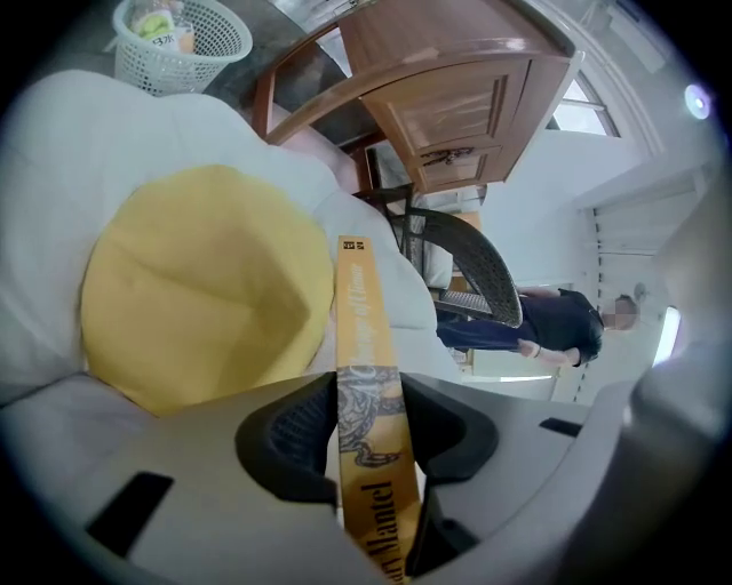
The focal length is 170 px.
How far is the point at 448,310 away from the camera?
48.9cm

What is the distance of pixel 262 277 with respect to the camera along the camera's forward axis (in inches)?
8.15

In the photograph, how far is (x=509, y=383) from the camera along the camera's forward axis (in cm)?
236.5

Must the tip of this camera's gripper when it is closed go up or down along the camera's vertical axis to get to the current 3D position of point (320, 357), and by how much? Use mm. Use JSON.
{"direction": "down", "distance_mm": 74}

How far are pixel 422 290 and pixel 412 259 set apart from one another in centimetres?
9.4

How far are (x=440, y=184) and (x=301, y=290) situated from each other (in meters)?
0.639

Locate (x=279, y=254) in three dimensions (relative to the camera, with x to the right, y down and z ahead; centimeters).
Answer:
(-12.2, -5.1, 23.3)

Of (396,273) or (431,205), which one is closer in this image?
(396,273)

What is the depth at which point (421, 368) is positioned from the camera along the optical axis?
31.4 centimetres

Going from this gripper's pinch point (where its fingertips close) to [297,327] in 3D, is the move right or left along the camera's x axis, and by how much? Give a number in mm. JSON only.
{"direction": "left", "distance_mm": 110}

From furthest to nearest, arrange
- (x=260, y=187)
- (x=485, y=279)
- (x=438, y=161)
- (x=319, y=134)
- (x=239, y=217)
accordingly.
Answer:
(x=319, y=134) > (x=438, y=161) > (x=485, y=279) > (x=260, y=187) > (x=239, y=217)

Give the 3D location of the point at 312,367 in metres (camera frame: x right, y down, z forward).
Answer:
(-0.095, 0.144, 0.295)

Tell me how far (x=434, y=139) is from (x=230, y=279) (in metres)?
0.484

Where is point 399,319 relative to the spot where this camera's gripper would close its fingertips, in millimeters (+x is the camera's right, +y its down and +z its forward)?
(69, 12, 258)

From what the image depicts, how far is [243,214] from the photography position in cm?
18.6

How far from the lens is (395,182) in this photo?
3.520ft

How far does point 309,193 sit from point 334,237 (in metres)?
0.099

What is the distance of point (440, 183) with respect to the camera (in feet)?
1.837

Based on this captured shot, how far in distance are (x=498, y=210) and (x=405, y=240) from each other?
2662mm

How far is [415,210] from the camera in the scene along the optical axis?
402mm

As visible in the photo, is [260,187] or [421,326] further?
[421,326]

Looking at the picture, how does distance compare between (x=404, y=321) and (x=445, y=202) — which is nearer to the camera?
(x=404, y=321)

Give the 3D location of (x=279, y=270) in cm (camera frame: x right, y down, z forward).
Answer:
(-12.0, -2.7, 23.1)

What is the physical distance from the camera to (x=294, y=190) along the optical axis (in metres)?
0.275

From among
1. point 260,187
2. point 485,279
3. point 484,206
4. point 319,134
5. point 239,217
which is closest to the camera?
point 239,217

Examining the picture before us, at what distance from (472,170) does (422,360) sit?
2.000 feet

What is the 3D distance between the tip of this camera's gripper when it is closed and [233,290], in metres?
0.185
